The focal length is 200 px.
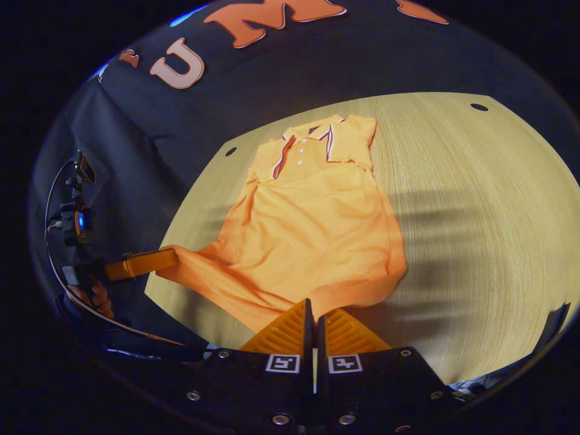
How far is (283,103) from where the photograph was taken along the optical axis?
0.582 m

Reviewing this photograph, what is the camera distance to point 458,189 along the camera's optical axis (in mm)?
166

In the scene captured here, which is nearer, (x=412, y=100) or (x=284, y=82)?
(x=412, y=100)

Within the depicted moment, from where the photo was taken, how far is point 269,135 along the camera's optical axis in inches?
22.34

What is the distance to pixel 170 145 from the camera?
0.715m

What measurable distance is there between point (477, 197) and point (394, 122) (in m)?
0.253

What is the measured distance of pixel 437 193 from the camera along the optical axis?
181mm

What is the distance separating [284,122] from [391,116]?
364mm

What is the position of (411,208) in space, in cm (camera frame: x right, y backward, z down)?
(13.6, -18.9, -1.2)

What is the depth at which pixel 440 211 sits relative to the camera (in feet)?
0.549

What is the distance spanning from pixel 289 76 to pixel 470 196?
0.620 meters

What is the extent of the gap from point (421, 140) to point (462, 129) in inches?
4.30

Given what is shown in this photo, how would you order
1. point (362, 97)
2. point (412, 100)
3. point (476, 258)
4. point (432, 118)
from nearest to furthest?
point (476, 258), point (432, 118), point (412, 100), point (362, 97)

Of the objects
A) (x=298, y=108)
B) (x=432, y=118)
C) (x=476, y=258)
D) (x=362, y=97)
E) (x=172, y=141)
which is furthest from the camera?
(x=172, y=141)

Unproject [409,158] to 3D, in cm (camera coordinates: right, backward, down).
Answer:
(17.3, -23.4, -10.1)

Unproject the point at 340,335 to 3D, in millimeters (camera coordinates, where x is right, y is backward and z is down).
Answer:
(27, -89, 76)

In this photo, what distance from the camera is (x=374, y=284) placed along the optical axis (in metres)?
0.141

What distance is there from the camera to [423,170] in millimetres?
209

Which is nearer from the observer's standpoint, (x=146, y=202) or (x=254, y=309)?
(x=254, y=309)

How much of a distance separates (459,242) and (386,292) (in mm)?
97

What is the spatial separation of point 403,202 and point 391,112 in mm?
314

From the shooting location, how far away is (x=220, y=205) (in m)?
0.414

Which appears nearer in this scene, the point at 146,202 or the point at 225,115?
the point at 225,115
